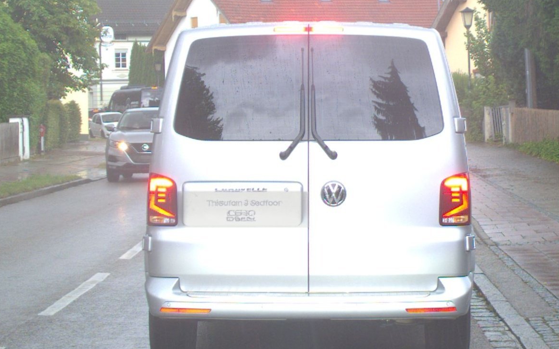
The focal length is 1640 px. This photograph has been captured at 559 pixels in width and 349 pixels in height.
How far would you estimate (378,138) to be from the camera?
8.67 meters

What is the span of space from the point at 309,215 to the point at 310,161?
289 mm

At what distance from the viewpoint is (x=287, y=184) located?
8.75 metres

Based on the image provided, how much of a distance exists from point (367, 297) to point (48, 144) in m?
42.6

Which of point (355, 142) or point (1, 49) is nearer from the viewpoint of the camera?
point (355, 142)

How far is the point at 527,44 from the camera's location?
141ft

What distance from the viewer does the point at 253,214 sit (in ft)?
28.7

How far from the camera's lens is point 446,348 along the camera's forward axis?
870 cm

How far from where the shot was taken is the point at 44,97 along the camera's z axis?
49811mm

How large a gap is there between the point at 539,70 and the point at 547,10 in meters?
7.03

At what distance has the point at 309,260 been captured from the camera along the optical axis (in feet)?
28.5

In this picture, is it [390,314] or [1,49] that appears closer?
[390,314]

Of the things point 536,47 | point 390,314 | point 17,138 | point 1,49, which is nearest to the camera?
point 390,314

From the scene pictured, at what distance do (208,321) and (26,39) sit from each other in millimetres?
41269

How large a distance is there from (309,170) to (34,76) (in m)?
41.6

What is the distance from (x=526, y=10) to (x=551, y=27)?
2.23 feet

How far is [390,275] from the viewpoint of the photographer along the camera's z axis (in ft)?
28.5

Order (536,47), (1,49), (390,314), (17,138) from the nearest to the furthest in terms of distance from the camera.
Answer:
(390,314)
(536,47)
(17,138)
(1,49)

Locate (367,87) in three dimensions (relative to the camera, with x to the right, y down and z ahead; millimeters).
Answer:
(465, -459, 8686)

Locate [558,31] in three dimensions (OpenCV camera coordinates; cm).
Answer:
(601, -306, 3512)

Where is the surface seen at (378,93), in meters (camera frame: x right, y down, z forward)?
(0.53, -0.43, 8.67)

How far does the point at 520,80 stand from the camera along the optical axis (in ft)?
145

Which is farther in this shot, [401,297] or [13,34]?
[13,34]
